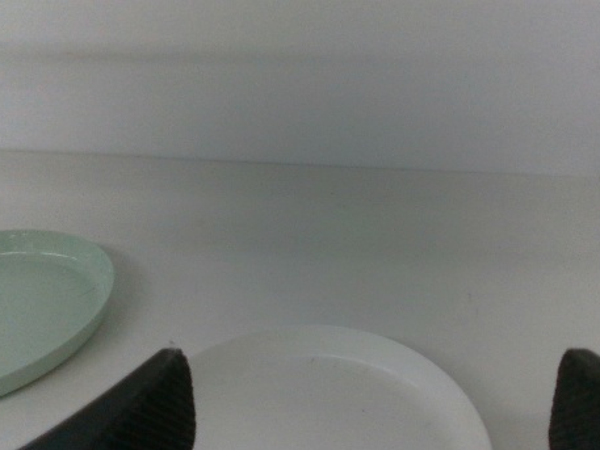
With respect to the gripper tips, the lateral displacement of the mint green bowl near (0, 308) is 23.7 cm to the left.
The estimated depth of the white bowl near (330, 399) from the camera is 33.7 cm.
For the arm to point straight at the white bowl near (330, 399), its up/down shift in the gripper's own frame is 13.0 cm down.
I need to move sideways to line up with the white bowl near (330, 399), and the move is 1.2 cm to the left.
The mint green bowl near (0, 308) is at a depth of 40.5 cm.
